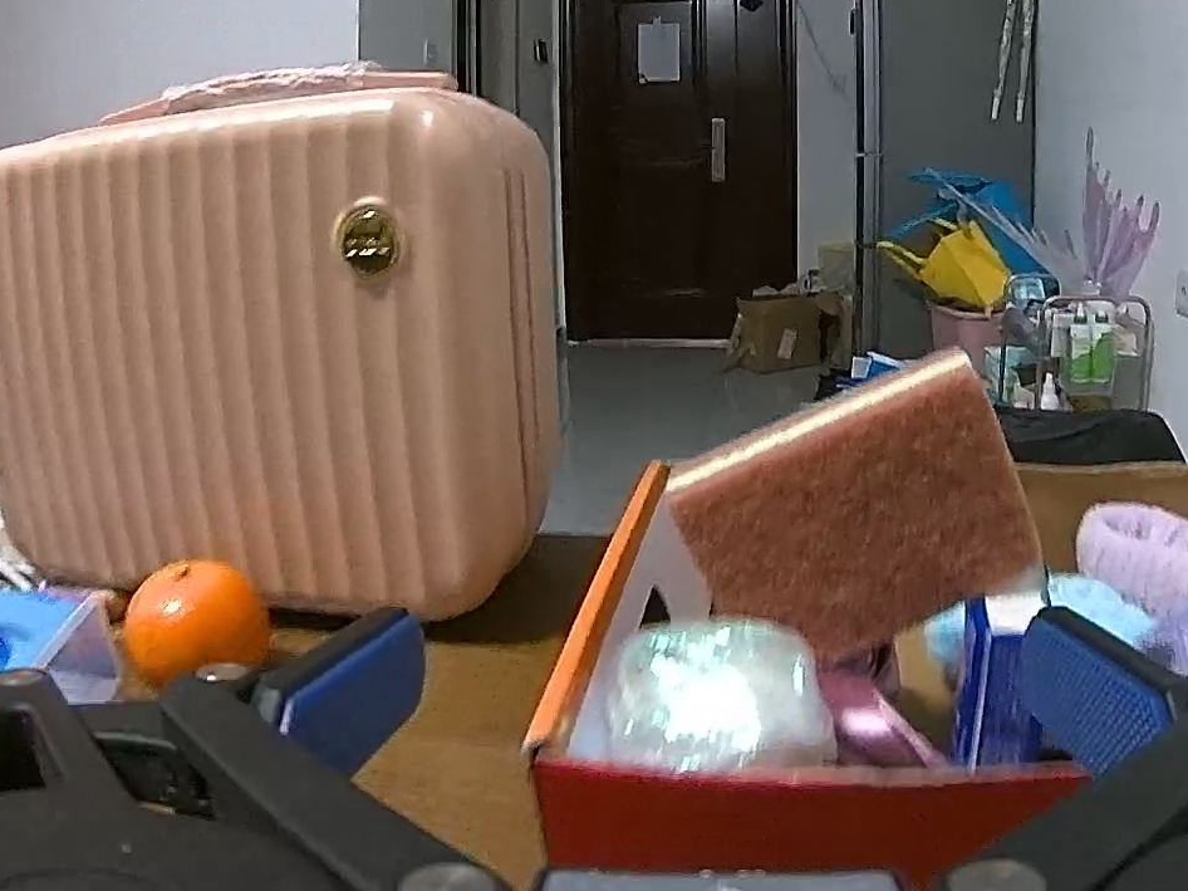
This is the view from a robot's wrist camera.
The horizontal direction the pale shiny ball must move in the image to reach the fluffy lavender roll is right.
The horizontal direction the fluffy lavender roll must move in the image to reach the orange-and-red cardboard box at (808, 789) is left.
Pushing the pink ribbed case at (255, 362) to the orange-and-red cardboard box at (808, 789) moves it, in depth from the camera, closer
The horizontal direction the brown scouring sponge must move in the image to reach the pink ribbed case at (255, 362) is left.
Distance to the camera of the pale shiny ball, compared with the fluffy lavender roll: closer.
To reach the orange at (199, 620), the fluffy lavender roll would have to move horizontally in the image, toward the left.
The vertical direction in the picture that takes the brown scouring sponge to the pink ribbed case at (255, 362) is up.
